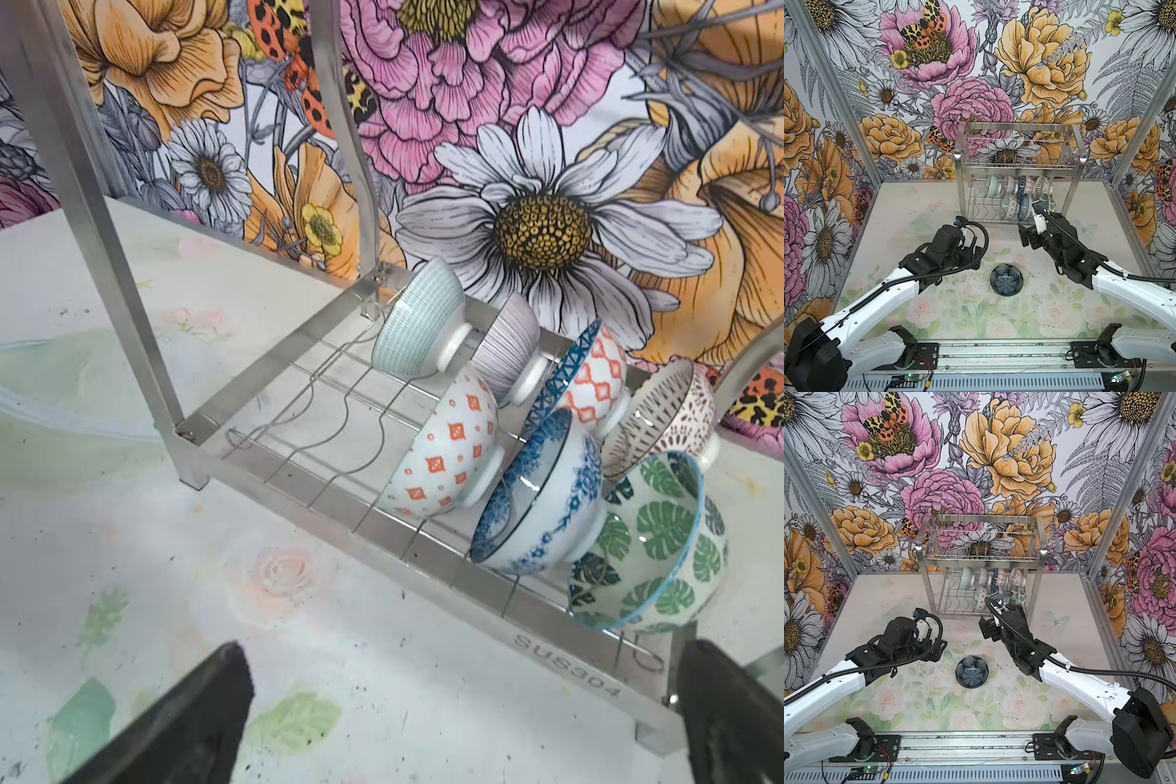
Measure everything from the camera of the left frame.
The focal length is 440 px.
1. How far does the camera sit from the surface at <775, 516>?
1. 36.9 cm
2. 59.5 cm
1
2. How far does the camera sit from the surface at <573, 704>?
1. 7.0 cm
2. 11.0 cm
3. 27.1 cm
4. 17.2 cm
3
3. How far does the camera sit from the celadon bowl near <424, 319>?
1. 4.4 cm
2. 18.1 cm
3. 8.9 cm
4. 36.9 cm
4
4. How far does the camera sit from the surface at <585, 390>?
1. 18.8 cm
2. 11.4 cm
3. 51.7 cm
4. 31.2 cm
4
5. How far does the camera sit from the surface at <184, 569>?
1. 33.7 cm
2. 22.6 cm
1
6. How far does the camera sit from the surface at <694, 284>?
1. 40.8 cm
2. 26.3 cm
1
